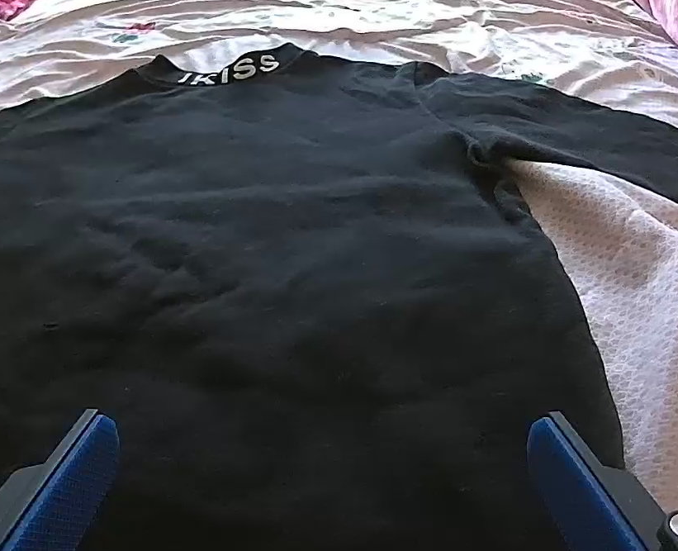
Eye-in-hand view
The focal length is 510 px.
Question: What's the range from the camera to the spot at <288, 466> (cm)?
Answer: It's about 16.5 cm away.

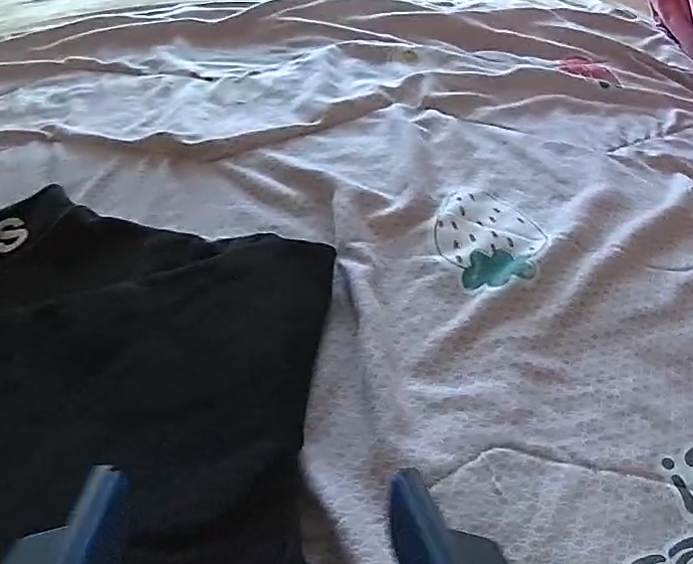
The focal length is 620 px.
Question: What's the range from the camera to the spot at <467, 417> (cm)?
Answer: It's about 21.1 cm away.

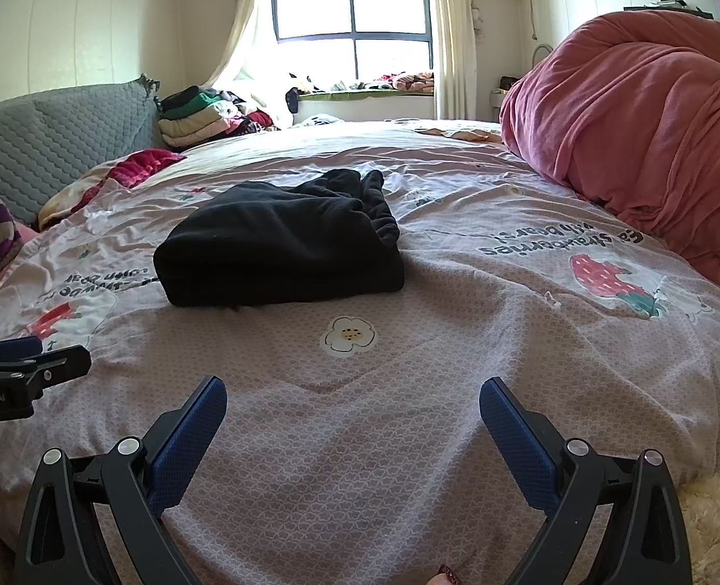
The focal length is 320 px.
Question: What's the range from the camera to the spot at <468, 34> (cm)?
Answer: It's about 204.2 cm away.

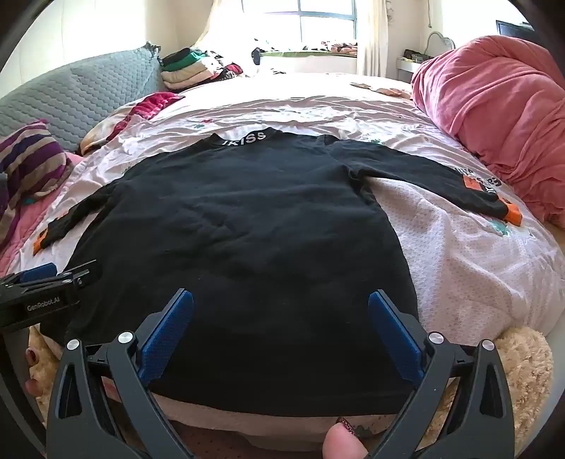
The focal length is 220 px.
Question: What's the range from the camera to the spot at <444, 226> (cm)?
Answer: It's about 17.4 cm away.

